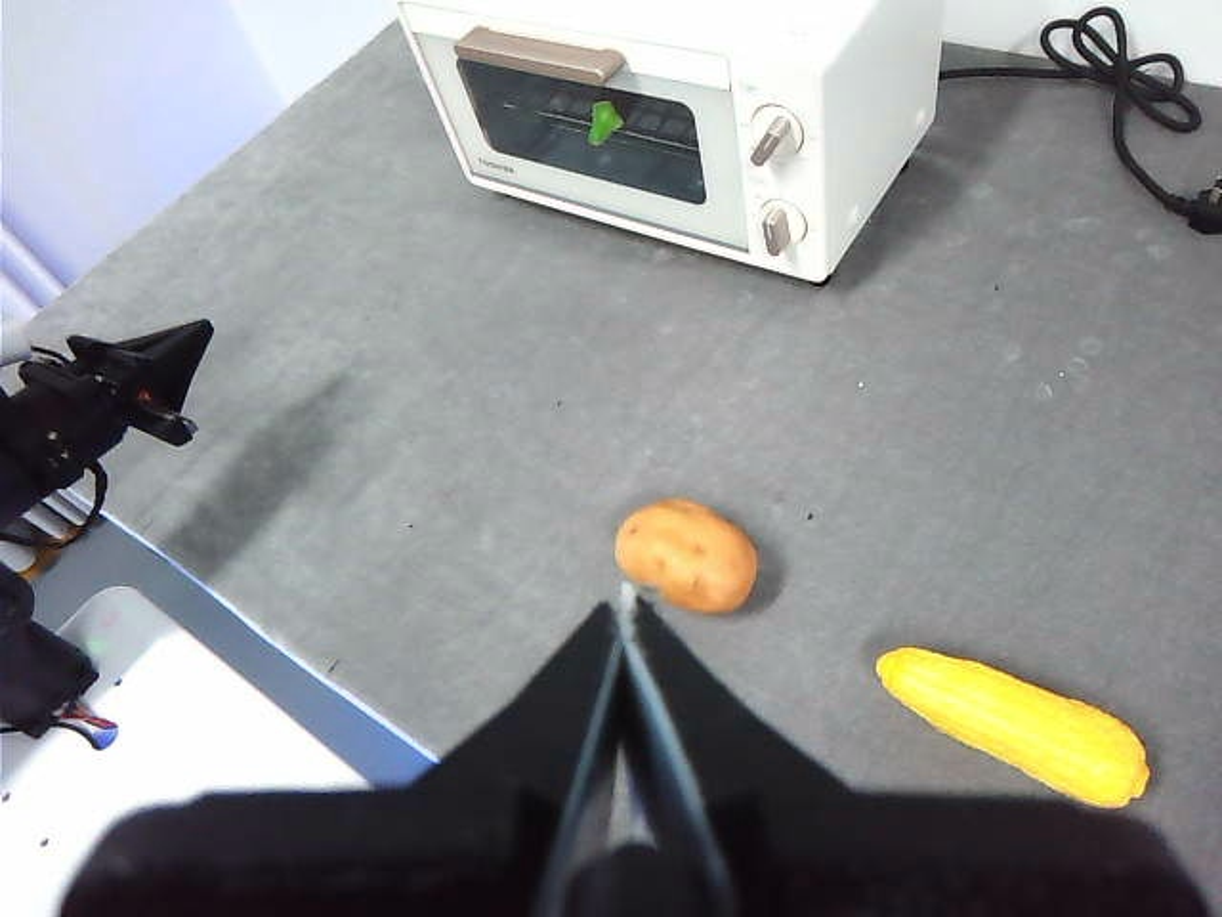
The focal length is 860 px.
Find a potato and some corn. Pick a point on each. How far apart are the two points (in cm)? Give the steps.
Potato: pixel (676, 545), depth ~ 50.9 cm
Corn: pixel (1058, 740), depth ~ 42.8 cm
Difference across the image ~ 20.3 cm
Depth difference = 50.9 - 42.8 = 8.1 cm
Straight-line distance = sqrt(difference across the image**2 + depth difference**2) = sqrt(20.3**2 + 8.1**2) = 21.9 cm
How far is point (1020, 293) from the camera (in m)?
0.634
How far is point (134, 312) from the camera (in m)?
0.817
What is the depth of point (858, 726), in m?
0.485
